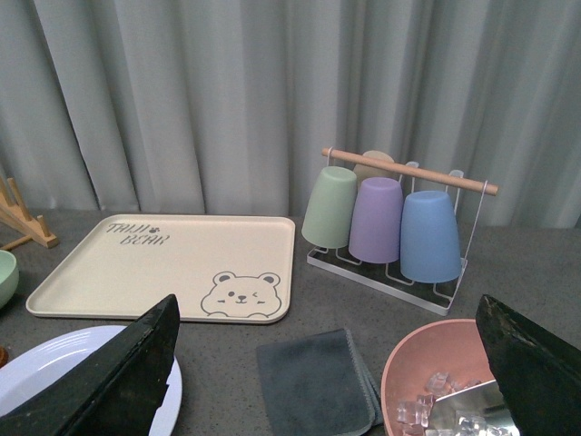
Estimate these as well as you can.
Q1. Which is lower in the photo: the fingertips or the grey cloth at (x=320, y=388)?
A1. the grey cloth at (x=320, y=388)

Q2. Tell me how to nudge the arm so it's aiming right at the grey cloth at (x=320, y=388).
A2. 2.3 cm to the right, 28.7 cm down

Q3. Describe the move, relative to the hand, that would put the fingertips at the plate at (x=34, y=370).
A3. 29.7 cm to the left, 27.7 cm down, 18.9 cm forward

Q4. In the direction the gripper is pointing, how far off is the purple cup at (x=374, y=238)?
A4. approximately 34.2 cm

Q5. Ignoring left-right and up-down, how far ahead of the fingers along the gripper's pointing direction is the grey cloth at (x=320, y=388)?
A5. approximately 17.6 cm

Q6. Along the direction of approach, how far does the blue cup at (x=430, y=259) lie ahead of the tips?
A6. approximately 29.6 cm

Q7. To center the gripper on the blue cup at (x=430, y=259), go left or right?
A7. right

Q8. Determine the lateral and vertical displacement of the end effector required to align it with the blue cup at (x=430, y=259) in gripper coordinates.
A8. 16.8 cm to the right, 19.9 cm down

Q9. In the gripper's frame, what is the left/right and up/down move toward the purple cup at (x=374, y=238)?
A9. 10.5 cm to the right, 19.7 cm down

